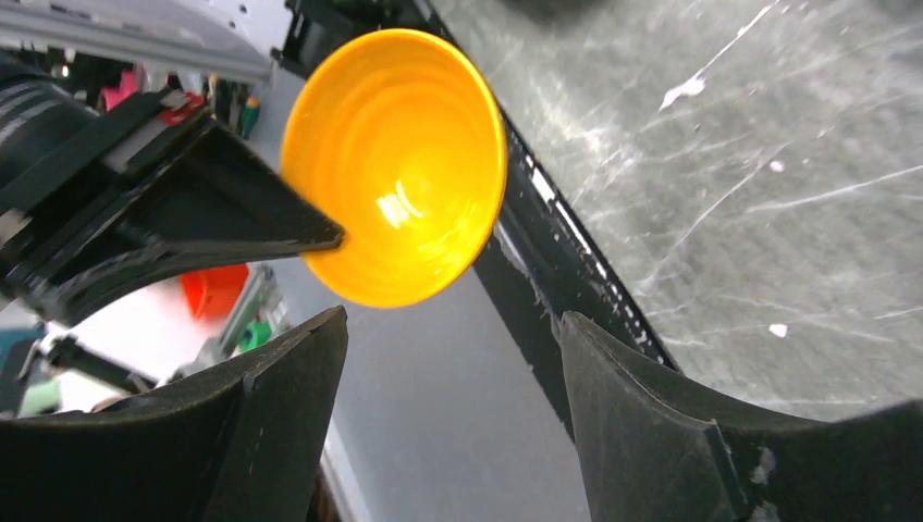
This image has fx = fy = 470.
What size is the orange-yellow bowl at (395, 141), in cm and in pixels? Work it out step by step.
Actual size: about 12.1 cm
Edge pixels: (361, 37), (432, 294)
Size in the image = sqrt((432 - 361)^2 + (294 - 37)^2) = 267 px
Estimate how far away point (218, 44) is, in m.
0.696
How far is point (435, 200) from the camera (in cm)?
24.1
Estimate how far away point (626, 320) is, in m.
0.378
